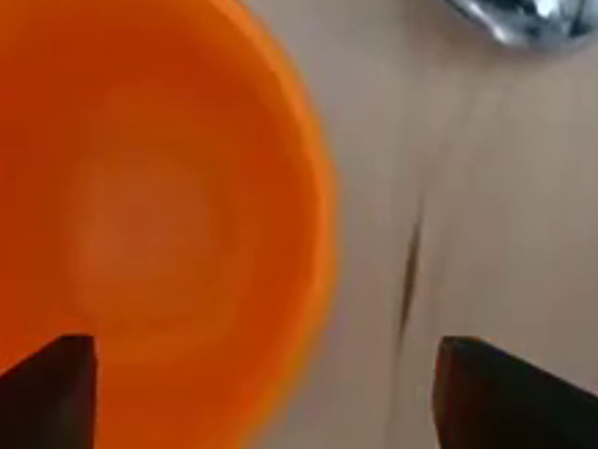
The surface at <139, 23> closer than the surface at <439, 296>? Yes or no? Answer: Yes.
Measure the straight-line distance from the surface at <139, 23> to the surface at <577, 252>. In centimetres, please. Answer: 11.4 cm.
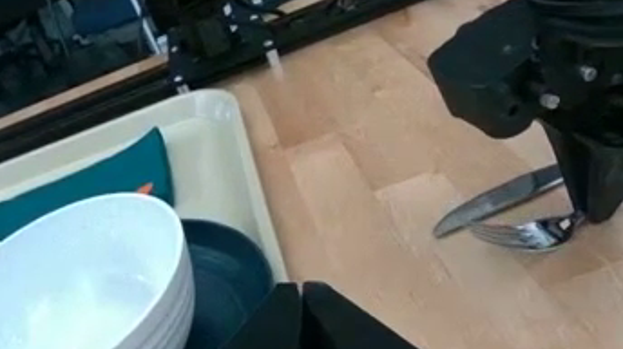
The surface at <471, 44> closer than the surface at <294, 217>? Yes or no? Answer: Yes.
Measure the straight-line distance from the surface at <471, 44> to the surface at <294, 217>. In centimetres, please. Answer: 18.2 cm.
